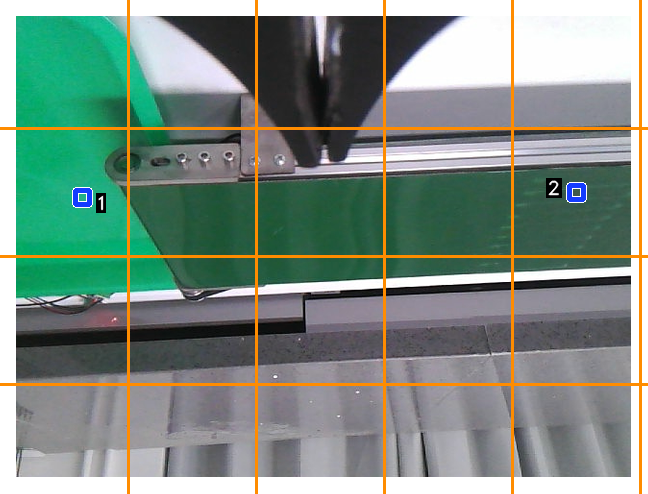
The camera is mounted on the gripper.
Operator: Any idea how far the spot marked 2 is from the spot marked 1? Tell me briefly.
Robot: About 38.9 centimetres apart.
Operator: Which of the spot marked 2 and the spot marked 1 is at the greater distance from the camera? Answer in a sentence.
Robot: That's the spot marked 1.
